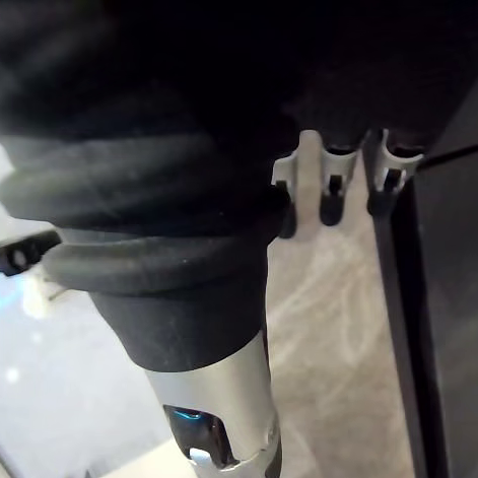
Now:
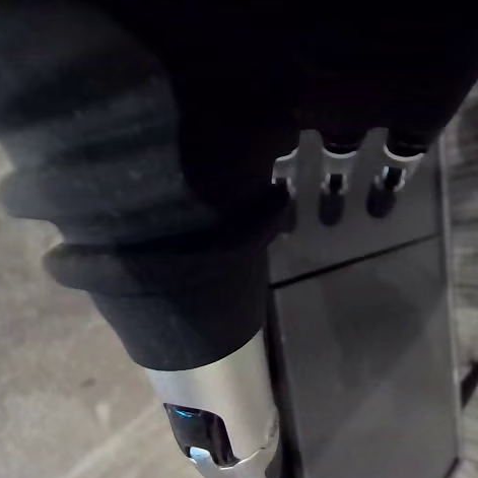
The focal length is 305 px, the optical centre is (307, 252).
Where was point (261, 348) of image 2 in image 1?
on the gripper
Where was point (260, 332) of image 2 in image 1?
on the gripper
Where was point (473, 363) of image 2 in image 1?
out of view
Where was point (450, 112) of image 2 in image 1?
on the gripper
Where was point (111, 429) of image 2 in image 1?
hidden
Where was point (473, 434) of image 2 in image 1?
out of view
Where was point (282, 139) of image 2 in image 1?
on the gripper
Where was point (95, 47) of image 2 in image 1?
on the gripper
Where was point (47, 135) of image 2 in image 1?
on the gripper
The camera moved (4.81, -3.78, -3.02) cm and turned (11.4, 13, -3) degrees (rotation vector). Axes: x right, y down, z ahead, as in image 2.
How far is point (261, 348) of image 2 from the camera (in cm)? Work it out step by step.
In image 1: it moves with the camera, so can't triangulate
Depth ≈ 8.3 cm
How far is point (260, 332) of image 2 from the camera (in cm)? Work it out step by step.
In image 1: it moves with the camera, so can't triangulate
Depth ≈ 8.0 cm
